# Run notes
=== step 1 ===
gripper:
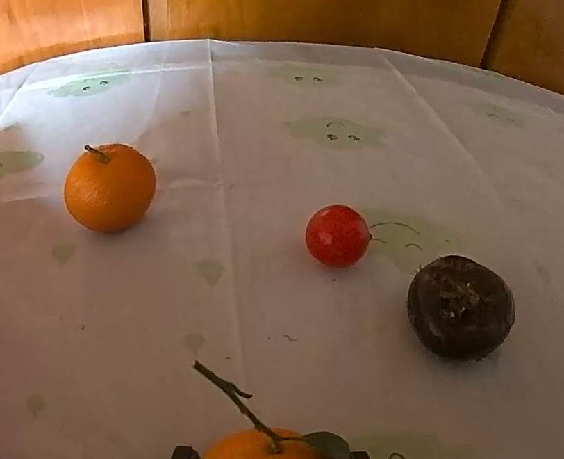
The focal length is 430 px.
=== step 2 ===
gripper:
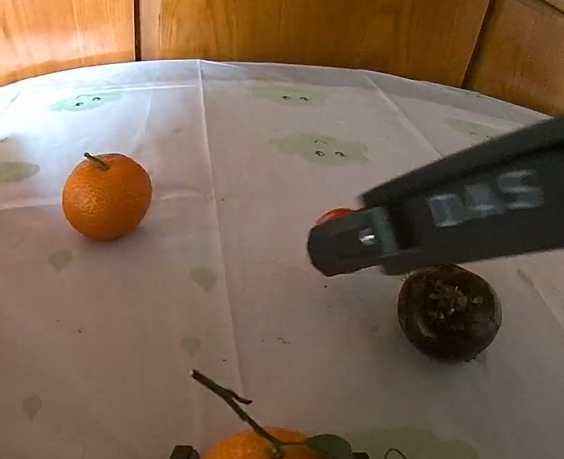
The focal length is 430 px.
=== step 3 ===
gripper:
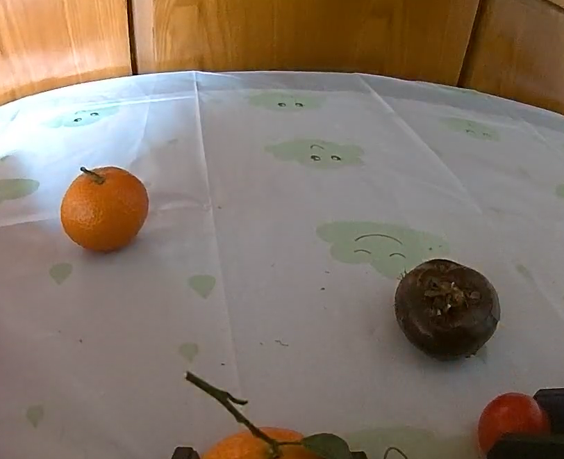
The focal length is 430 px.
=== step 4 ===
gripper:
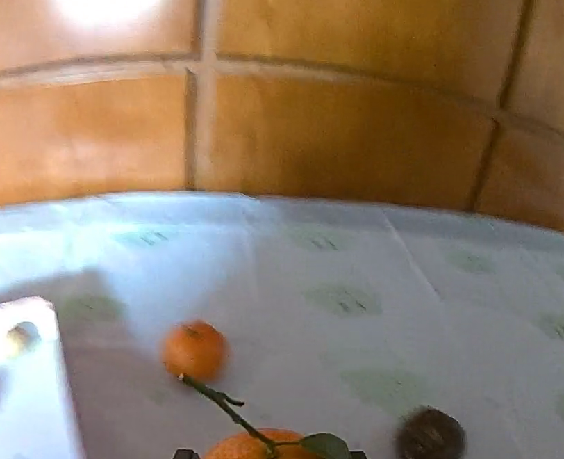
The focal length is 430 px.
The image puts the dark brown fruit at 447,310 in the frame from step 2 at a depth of 14.8 centimetres.
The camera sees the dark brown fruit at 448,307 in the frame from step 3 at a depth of 14.7 centimetres.
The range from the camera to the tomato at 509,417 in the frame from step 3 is 11.4 centimetres.
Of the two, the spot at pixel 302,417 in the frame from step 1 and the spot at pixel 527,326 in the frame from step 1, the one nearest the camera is the spot at pixel 302,417 in the frame from step 1.
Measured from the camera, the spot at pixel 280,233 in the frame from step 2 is 20.1 centimetres away.
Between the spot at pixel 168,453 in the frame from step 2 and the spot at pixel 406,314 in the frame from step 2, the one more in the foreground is the spot at pixel 168,453 in the frame from step 2.
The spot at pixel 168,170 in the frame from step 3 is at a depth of 24.7 centimetres.
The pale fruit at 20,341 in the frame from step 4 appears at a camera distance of 23.5 centimetres.
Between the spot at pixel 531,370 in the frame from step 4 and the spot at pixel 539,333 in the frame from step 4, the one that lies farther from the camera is the spot at pixel 539,333 in the frame from step 4.
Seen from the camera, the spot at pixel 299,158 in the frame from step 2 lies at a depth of 26.3 centimetres.
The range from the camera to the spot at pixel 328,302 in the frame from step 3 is 17.3 centimetres.
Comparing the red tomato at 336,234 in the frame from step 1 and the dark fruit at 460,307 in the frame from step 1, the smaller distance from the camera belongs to the dark fruit.
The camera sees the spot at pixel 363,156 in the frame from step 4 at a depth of 52.7 centimetres.
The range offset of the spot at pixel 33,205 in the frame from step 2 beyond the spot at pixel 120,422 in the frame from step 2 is 8.0 centimetres.
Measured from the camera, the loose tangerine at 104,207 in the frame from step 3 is 16.7 centimetres away.
